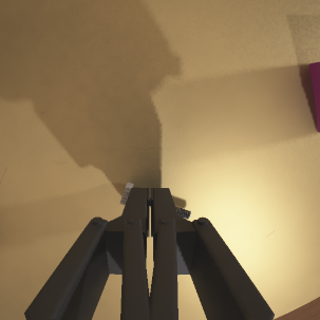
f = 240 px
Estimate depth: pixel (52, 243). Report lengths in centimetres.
That's 16.3 centimetres.
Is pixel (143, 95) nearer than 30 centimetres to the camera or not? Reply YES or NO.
YES
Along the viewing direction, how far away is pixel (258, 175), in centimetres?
About 14.9 centimetres from the camera.
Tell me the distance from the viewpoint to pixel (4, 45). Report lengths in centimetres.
Looks like 12.7 centimetres.
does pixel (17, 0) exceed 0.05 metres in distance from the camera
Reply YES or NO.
YES
